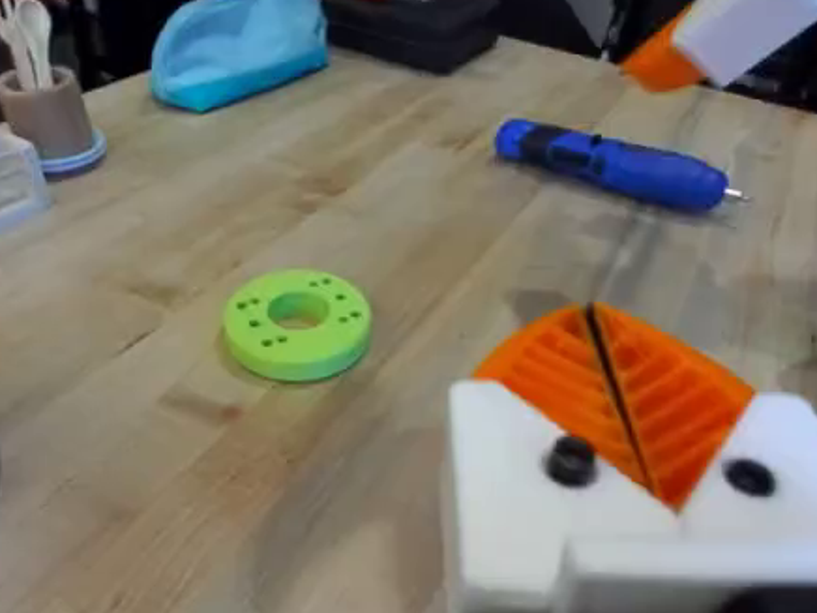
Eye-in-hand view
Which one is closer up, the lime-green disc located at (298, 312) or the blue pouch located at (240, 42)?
The lime-green disc is closer.

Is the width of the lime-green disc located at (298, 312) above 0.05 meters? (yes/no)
Yes

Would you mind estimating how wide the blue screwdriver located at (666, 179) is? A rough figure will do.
Maybe 4 centimeters.

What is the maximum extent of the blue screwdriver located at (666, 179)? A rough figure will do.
Around 23 centimeters, longest side.

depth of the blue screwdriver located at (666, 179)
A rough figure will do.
That's 57 centimeters.

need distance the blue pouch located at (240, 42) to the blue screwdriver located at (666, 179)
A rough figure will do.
43 centimeters or so.

